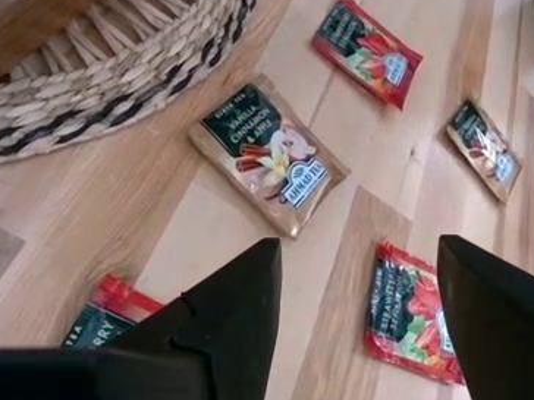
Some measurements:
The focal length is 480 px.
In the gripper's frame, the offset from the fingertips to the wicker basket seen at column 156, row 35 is 0.092 m to the left, 0.041 m up and 0.149 m forward.
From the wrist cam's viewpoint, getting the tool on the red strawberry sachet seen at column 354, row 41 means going up.
